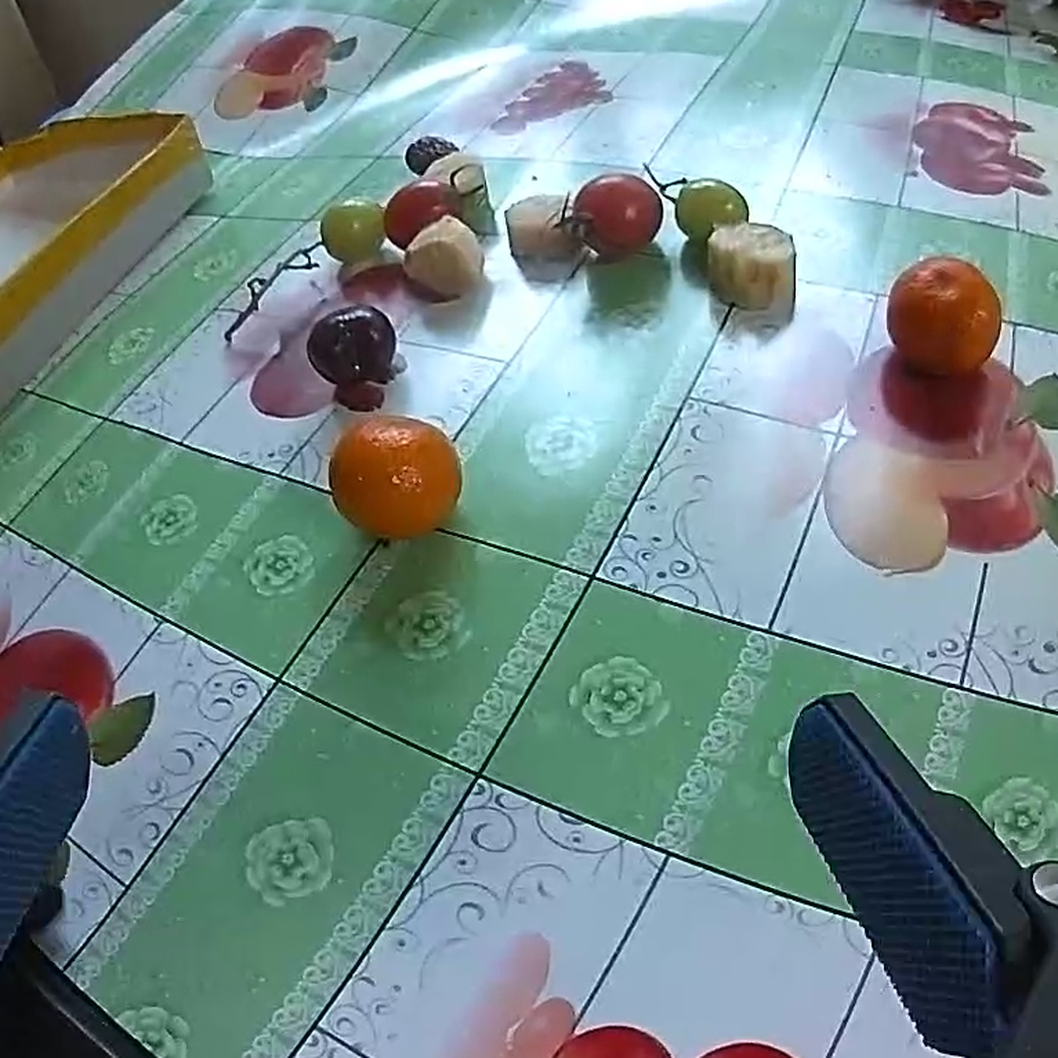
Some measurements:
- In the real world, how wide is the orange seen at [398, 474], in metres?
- Edge to edge, the orange seen at [398, 474] spans 0.035 metres.
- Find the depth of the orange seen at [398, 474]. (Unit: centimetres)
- The range from the camera to the orange seen at [398, 474] is 21.5 centimetres.
